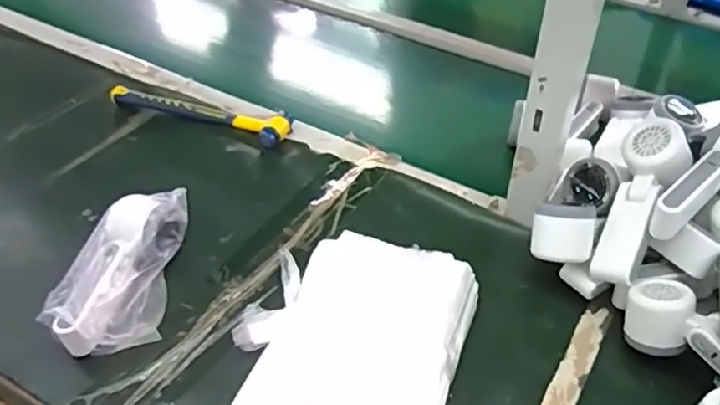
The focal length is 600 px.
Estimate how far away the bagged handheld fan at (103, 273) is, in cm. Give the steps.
Edges: (186, 189), (72, 356)
Real size: about 19.3 cm
Size in the image = sqrt((186 - 72)^2 + (356 - 189)^2) = 202 px
Depth = focal length * real size / size in the image = 600 * 19.3 / 202 = 57.3 cm
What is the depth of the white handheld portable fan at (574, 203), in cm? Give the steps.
Edges: (593, 157), (550, 262)
Real size: about 11.3 cm
Size in the image = sqrt((593 - 550)^2 + (262 - 157)^2) = 113 px
Depth = focal length * real size / size in the image = 600 * 11.3 / 113 = 60.0 cm
